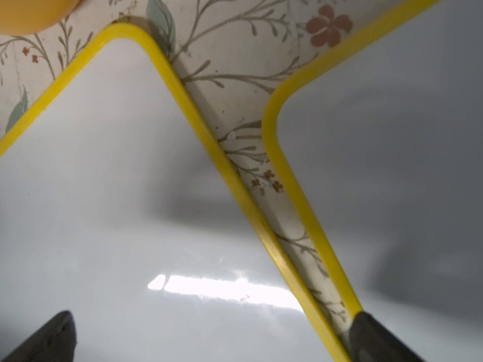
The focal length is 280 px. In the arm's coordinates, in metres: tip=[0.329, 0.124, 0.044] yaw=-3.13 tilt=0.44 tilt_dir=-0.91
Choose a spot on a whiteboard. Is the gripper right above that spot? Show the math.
Whiteboard: at (100, 225)
Where the gripper would land: (238, 278)
Gap right in the picture ≈ -0.075 m
Gap up in the picture ≈ 0.017 m
Picture right, in the arm's axes = (cos(yaw), sin(yaw)) = (cos(-3.13), sin(-3.13)) = (-1.000, -0.012)
Picture up, in the arm's axes = (-sin(yaw), cos(yaw)) = (0.012, -1.000)
Move = gap right · picture right + gap up · picture up = -0.075 · (-1.000, -0.012) + 0.017 · (0.012, -1.000) = (0.075, -0.016) m
Target = tip + move = (0.329, 0.124) + (0.075, -0.016) = (0.404, 0.108) m
Length of the move = √(0.075² + (-0.016)²) = 0.077 m
Lined up (within 0.02 m)? 0.077 ≥ 0.02, so no
